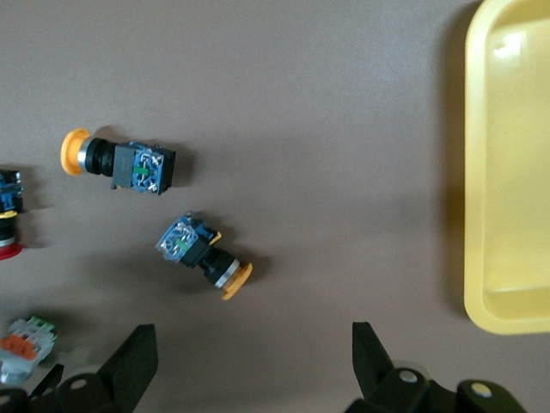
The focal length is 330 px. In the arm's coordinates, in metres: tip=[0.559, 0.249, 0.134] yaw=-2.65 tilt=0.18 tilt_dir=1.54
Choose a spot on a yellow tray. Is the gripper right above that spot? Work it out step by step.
Yellow tray: at (507, 254)
Where the gripper would land: (277, 234)
Error right in the image ~ 0.199 m
Error up in the image ~ -0.016 m
Image right, in the arm's axes = (cos(yaw), sin(yaw)) = (cos(-2.65), sin(-2.65)) = (-0.882, -0.472)
Image up, in the arm's axes = (-sin(yaw), cos(yaw)) = (0.472, -0.882)
Move = error right * image right + error up * image up = 0.199 * (-0.882, -0.472) + (-0.016) * (0.472, -0.882) = (-0.183, -0.080) m
Target = tip + move = (0.559, 0.249) + (-0.183, -0.080) = (0.376, 0.169) m
Length of the move = sqrt((-0.183)**2 + (-0.080)**2) = 0.200 m
Lined up (within 0.02 m)? 0.200 >= 0.02, so no
